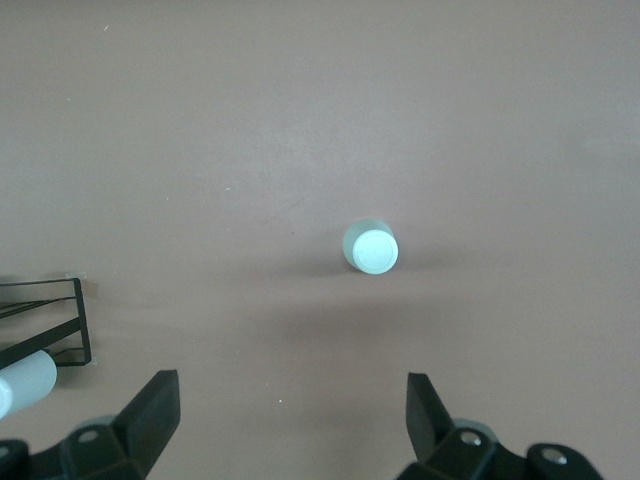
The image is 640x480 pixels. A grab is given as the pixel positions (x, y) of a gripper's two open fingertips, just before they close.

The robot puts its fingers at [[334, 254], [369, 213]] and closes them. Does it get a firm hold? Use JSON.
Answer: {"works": false, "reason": "slips"}

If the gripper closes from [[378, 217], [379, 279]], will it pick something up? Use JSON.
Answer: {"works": true}

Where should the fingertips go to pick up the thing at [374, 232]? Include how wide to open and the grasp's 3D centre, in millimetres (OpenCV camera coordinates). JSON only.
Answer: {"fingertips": [[349, 268], [392, 226]], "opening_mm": 78, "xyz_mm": [64, 8, 507]}

